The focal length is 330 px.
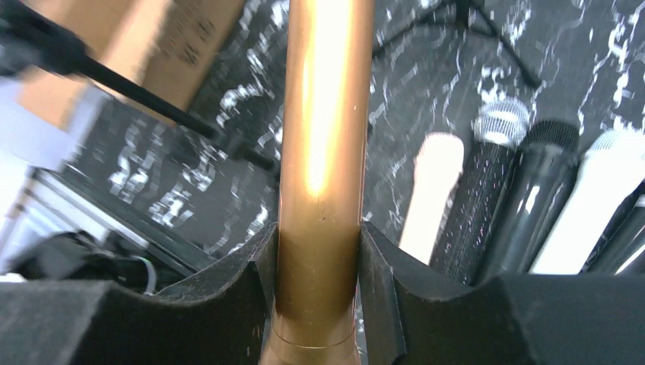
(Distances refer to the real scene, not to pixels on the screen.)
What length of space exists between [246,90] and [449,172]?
1.001 feet

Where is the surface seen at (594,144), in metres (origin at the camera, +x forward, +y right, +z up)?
(0.301, 0.251, 0.039)

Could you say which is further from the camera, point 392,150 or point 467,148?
point 392,150

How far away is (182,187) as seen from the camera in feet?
1.55

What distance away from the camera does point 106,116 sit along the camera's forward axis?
0.55 meters

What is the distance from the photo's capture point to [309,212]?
4.76 inches

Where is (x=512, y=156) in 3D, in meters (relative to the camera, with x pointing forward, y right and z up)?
(0.320, 0.185, 0.029)

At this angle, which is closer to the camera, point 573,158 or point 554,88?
point 573,158

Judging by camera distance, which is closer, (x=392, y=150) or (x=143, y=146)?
(x=392, y=150)

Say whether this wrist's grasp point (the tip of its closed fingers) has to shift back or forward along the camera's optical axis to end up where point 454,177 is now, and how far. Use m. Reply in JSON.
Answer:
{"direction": "forward", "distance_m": 0.182}

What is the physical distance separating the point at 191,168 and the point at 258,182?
11.4cm

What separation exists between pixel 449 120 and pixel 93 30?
502 millimetres

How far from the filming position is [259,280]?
0.302 feet

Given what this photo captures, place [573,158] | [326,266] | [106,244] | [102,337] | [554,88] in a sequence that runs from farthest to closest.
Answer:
[106,244]
[554,88]
[573,158]
[326,266]
[102,337]

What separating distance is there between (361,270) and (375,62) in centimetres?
36.0

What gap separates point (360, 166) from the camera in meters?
0.13

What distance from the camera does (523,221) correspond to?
0.30m

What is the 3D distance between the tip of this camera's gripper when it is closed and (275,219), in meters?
0.28

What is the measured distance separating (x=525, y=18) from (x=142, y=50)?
428mm

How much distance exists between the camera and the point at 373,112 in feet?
1.34

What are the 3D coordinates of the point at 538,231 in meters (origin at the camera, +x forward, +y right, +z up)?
(0.303, 0.200, -0.042)

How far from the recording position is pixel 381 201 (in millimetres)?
382

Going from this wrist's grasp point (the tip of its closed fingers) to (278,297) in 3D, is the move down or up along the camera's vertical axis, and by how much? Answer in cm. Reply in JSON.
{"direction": "down", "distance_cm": 2.7}

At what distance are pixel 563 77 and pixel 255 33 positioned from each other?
401 millimetres

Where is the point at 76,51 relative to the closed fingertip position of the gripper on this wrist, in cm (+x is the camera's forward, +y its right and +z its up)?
(1.4, -11.5, 8.5)

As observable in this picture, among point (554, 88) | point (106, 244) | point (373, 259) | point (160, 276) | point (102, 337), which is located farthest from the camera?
point (106, 244)

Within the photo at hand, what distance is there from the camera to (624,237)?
0.922 ft
